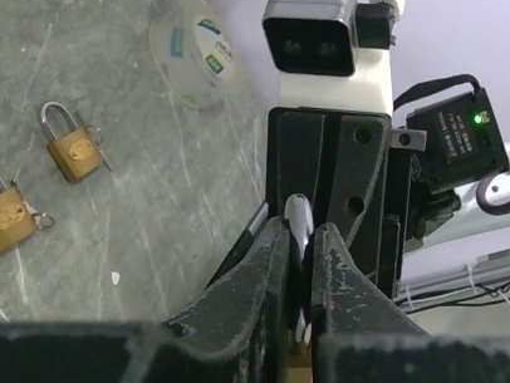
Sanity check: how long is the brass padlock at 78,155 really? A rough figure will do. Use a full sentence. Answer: Taking its longest dimension, the brass padlock at 78,155 measures about 6 cm.
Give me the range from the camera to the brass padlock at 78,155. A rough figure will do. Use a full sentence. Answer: The camera sees the brass padlock at 78,155 at a depth of 40 cm.
